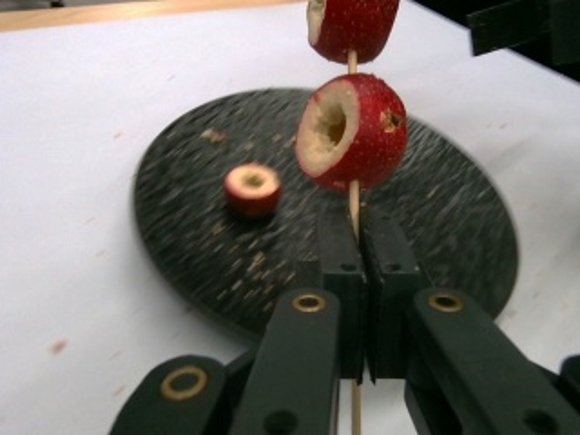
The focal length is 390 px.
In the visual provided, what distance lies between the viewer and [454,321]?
6.3cm

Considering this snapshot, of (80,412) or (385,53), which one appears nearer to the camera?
(80,412)

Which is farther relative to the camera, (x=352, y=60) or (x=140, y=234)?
(x=140, y=234)

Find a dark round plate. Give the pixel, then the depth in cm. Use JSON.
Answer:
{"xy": [435, 209], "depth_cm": 23.2}

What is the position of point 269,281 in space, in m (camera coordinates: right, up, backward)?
(-0.009, -0.029, -0.181)

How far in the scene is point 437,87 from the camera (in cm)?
37.9

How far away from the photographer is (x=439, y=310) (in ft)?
0.216

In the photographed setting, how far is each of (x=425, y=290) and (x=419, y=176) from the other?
19.4 cm

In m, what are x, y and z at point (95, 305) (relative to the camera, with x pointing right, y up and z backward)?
(-0.085, -0.039, -0.178)

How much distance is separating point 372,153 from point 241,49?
1.094 feet

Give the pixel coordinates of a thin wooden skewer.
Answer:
[352, 194]

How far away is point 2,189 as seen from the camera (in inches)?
8.56

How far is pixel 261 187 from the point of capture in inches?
8.01

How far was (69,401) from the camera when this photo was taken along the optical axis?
150 millimetres

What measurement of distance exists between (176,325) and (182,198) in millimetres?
65

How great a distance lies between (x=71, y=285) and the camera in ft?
0.600

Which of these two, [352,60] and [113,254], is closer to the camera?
[352,60]

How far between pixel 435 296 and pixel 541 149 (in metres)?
0.324

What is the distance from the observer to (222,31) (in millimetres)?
397
